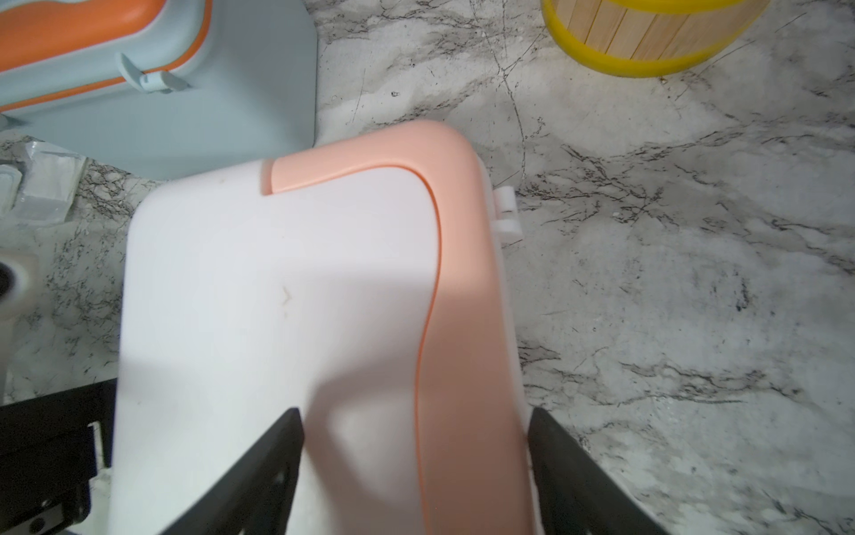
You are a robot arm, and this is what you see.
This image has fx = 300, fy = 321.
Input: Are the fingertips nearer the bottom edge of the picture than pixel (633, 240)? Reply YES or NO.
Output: YES
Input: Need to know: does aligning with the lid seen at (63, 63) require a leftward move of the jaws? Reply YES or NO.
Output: YES
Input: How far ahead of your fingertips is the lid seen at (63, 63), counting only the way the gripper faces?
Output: 13.5cm
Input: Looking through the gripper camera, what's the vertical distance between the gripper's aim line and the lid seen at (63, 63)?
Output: 10.5cm up
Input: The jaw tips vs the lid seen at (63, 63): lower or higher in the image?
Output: lower
